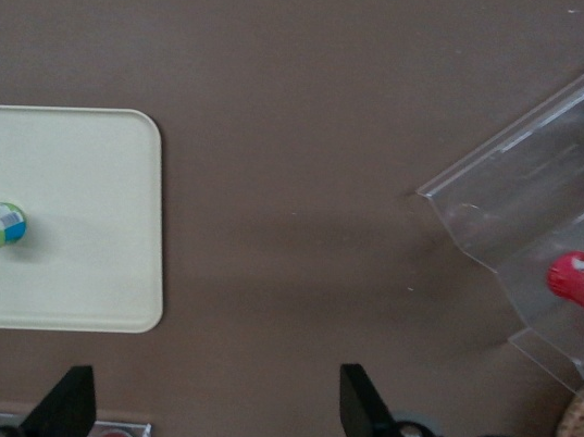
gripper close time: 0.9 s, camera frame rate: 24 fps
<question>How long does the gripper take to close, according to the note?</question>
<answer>0.9 s</answer>
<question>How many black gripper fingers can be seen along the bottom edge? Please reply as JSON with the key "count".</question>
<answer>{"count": 2}</answer>
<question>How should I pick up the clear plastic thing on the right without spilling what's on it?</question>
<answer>Hold it gently by its edges and keep it level so the red item doesn't roll off.</answer>
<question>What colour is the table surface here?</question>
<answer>Dull brown</answer>
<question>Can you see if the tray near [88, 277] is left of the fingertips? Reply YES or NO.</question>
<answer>YES.</answer>
